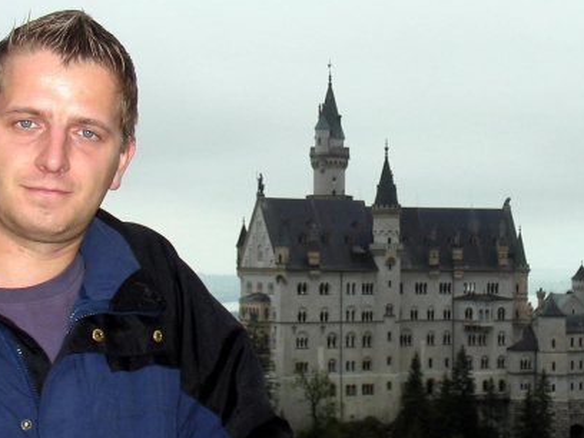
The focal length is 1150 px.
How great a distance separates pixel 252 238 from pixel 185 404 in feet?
196

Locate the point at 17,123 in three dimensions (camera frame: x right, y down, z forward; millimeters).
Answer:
(-772, -269, 3279)

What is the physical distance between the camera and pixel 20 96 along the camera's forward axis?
3234 mm

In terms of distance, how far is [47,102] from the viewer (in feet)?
10.6

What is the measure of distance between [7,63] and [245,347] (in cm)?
112

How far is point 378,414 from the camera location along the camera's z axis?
61.9m

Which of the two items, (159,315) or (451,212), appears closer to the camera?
(159,315)

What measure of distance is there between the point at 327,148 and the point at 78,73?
68119mm

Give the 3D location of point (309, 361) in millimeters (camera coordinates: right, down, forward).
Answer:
(949, 7500, 61030)

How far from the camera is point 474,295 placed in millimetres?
65167

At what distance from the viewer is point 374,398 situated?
6217cm

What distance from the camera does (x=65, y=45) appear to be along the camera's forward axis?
10.5ft

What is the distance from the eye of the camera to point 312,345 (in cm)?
6119

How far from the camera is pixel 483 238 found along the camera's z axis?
67306mm

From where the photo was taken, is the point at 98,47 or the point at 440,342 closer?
the point at 98,47

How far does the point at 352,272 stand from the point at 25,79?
196 ft

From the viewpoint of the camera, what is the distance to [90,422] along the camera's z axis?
317 cm

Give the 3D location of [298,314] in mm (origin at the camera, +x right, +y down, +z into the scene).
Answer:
(346, 5030, 61208)

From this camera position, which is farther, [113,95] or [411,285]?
[411,285]

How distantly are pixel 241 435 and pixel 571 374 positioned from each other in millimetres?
62579

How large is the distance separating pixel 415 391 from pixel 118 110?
5886cm
